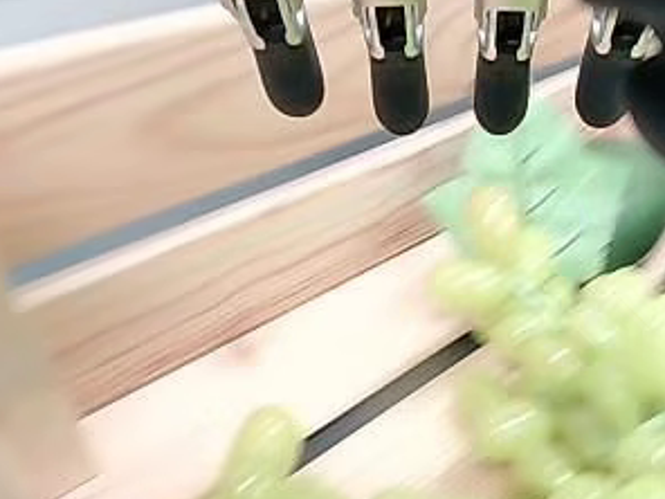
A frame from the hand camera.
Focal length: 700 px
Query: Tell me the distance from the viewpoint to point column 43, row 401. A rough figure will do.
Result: Roughly 218 mm.
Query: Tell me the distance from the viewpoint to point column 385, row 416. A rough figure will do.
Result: Roughly 269 mm.
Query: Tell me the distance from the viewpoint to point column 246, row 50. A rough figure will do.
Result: Roughly 230 mm.
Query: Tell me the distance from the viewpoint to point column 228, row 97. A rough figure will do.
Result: Roughly 235 mm.
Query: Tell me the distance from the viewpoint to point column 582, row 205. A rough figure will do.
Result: Roughly 297 mm.
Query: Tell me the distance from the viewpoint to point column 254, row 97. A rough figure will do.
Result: Roughly 242 mm.
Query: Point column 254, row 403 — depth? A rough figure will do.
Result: Roughly 274 mm.
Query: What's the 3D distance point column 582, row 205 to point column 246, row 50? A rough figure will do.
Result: Roughly 153 mm.
